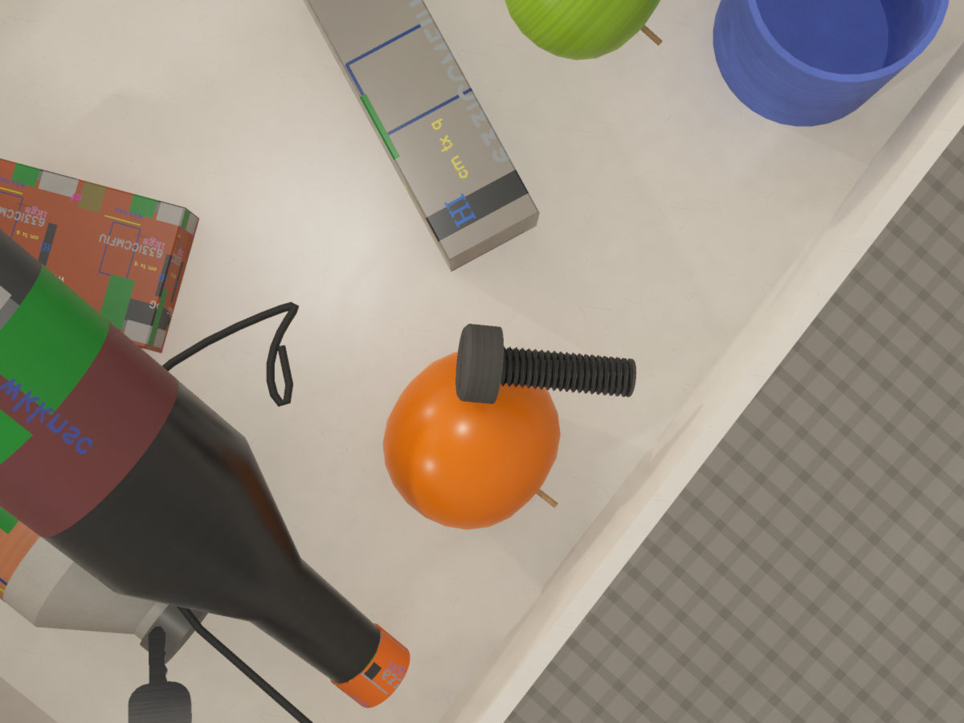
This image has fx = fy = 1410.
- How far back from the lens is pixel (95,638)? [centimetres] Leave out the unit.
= 62.4
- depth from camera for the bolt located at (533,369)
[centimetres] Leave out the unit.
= 54.5
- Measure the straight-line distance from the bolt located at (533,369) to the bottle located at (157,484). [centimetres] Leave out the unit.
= 14.9
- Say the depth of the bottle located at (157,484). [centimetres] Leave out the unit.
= 49.8
